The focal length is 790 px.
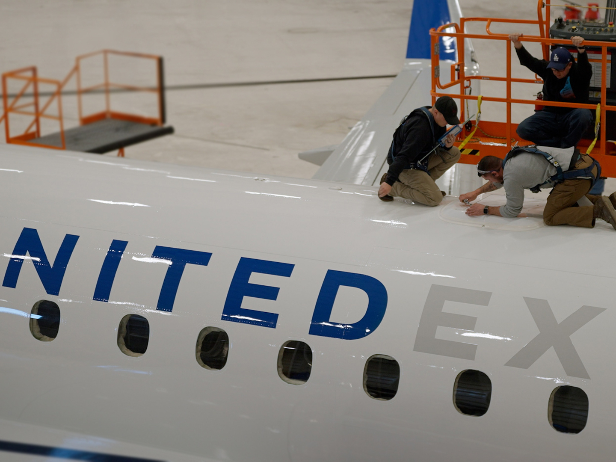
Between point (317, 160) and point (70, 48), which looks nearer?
point (317, 160)

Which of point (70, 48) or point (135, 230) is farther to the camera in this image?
point (70, 48)

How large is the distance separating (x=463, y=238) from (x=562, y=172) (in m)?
1.13

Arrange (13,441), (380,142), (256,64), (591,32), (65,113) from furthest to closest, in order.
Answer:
(256,64) → (65,113) → (380,142) → (591,32) → (13,441)

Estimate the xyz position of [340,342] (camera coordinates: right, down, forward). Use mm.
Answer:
(284, 976, 6951)

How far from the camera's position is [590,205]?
7.85 m

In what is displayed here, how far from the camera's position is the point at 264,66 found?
100 feet

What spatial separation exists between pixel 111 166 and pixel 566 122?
5.13 meters

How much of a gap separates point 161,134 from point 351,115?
8483mm

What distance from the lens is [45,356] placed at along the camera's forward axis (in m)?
7.69

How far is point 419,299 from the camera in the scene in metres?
7.03

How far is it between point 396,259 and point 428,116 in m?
1.61

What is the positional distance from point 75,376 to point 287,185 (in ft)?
9.73

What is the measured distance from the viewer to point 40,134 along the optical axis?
885 inches

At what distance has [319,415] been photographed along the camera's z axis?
696cm

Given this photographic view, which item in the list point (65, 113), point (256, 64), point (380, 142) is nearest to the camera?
point (380, 142)

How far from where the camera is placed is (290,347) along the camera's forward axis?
23.4ft

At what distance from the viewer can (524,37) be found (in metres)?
8.80

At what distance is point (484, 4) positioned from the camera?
38.8 meters

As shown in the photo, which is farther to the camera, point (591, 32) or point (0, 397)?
point (591, 32)

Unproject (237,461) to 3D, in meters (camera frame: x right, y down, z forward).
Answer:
(-0.65, 2.14, 7.34)

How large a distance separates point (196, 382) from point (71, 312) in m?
1.46

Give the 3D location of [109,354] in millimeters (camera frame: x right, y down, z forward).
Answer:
(-1880, 1170, 7519)
